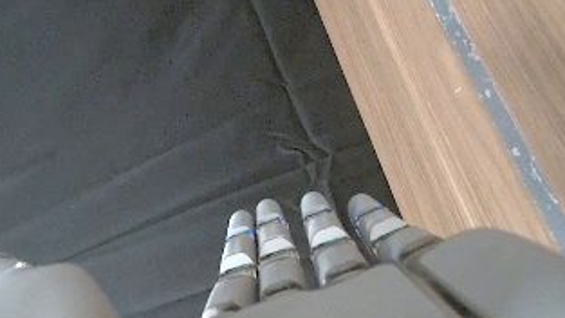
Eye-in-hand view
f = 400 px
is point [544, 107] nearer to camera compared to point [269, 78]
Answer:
yes
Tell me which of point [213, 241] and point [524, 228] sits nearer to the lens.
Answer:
point [524, 228]
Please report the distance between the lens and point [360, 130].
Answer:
55.5 cm
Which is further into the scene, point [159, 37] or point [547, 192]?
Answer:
point [159, 37]
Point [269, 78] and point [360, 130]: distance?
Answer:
14.8 cm
